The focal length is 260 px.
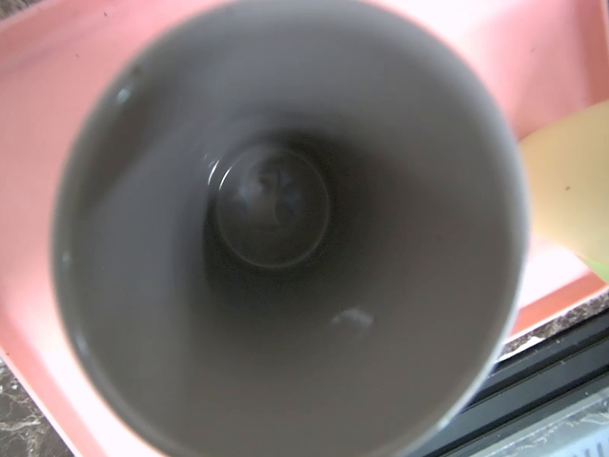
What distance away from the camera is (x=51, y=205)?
132 mm

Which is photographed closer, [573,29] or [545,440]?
[573,29]

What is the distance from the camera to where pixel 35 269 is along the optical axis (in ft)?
0.443

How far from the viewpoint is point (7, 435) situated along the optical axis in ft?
0.492

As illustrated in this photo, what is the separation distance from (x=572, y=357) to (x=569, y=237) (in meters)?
0.134

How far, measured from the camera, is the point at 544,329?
0.677 feet

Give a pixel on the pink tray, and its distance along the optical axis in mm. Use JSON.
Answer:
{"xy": [0, 158], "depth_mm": 123}

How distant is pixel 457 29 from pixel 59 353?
0.970 feet

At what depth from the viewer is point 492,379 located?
204mm

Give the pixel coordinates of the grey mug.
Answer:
(285, 237)

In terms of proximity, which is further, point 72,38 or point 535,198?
point 535,198

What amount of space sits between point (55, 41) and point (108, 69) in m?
0.025

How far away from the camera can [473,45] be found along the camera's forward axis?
0.517 ft

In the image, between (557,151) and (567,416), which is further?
(567,416)

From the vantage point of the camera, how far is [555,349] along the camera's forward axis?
8.25 inches

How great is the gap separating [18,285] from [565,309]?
34.6cm

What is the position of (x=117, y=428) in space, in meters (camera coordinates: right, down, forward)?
(-0.124, 0.123, 0.159)

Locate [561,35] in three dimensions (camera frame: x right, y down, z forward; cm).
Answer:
(15.1, -10.7, 16.5)

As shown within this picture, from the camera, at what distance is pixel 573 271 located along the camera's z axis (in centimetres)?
19.6
